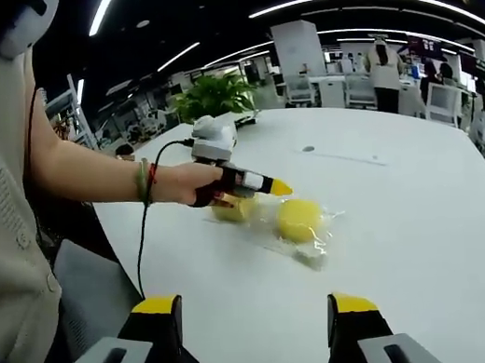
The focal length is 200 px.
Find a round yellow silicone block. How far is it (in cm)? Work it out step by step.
Pixel: (299, 216)
Edge pixels: (278, 221), (320, 221)
Apparent size = 320 - 278 = 42 px
Physical size ~ 7.1 cm
Distance = focal length * physical size / apparent size = 200 * 7.1 / 42 = 33.8 cm
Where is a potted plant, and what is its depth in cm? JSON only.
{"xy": [214, 97], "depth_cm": 71.8}
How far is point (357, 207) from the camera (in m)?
0.35
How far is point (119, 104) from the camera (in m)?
4.23
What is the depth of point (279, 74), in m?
4.53
